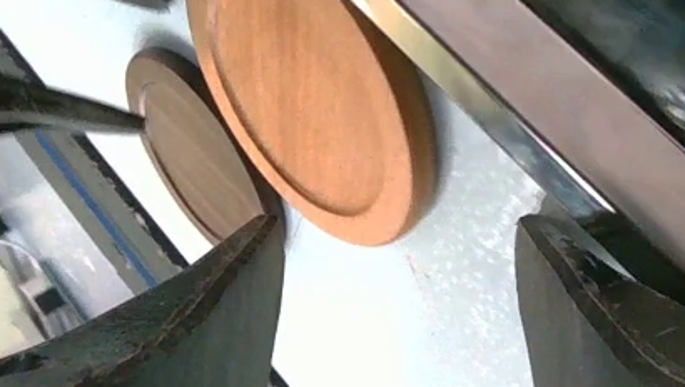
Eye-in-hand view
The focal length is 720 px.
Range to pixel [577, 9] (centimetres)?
11.0 cm

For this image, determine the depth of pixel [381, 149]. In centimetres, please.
16.8 cm

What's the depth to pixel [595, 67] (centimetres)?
11.3 cm

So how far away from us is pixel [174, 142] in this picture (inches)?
10.9 in

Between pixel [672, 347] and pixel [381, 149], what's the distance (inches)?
3.9 in

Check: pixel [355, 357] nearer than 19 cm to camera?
no

